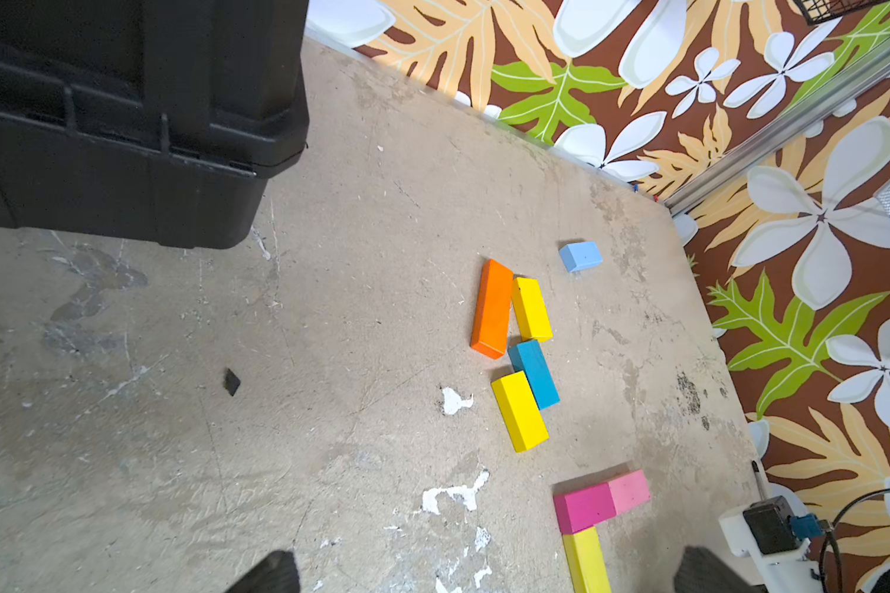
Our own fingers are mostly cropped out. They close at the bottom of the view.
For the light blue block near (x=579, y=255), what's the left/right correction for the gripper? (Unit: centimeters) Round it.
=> 10 centimeters right
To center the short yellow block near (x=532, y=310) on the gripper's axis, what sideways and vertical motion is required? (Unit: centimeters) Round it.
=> 4 centimeters right and 6 centimeters down
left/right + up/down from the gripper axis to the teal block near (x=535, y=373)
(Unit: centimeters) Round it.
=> 4 centimeters right and 10 centimeters down
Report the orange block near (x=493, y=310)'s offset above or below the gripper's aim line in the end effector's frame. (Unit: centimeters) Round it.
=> 5 centimeters down
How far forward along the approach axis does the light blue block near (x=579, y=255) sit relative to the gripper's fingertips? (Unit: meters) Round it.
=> 0.41 meters
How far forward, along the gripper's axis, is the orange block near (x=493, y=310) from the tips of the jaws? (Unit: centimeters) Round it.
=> 27 centimeters
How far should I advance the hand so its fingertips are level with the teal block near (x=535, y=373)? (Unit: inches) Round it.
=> 10 inches
